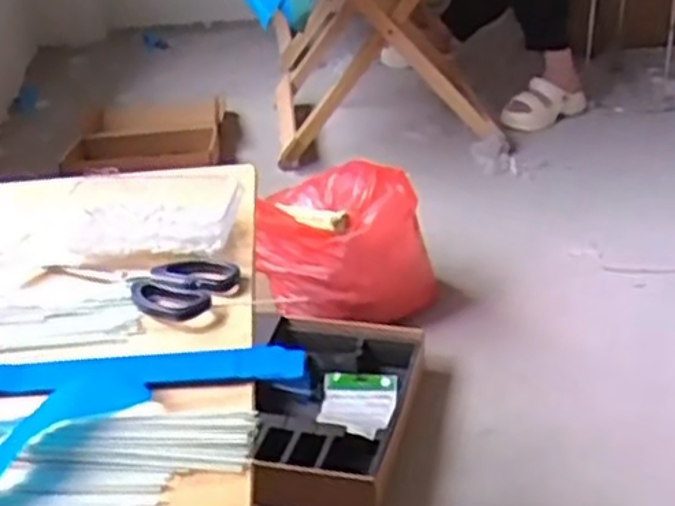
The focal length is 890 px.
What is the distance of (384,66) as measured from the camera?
2.579 m

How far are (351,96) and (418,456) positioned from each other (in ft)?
4.253

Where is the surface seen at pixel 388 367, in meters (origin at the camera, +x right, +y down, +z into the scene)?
(0.084, 0.189, 1.471)

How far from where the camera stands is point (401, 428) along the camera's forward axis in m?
1.408

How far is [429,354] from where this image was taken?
150.7 cm

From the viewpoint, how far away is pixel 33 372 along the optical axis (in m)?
0.743

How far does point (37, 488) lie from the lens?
0.626 meters

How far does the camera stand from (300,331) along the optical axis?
149.6 centimetres

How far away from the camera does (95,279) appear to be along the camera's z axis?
2.786 feet

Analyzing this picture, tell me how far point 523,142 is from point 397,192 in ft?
2.620

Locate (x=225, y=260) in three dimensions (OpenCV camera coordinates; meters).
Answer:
(-0.109, 0.007, 0.862)

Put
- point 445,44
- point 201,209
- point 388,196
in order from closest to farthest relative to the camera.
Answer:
1. point 201,209
2. point 388,196
3. point 445,44

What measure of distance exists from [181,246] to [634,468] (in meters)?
0.854

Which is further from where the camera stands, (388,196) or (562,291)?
(562,291)

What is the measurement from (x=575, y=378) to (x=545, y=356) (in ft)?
0.243

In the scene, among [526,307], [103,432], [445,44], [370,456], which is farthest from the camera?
[445,44]

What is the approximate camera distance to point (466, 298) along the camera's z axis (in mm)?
1674

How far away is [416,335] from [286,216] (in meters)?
0.295

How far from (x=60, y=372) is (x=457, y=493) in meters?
0.714

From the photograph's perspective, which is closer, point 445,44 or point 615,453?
point 615,453

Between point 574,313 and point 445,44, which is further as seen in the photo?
point 445,44

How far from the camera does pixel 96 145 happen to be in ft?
7.180

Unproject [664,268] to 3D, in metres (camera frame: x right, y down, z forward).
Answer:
(0.637, 0.031, 1.731)
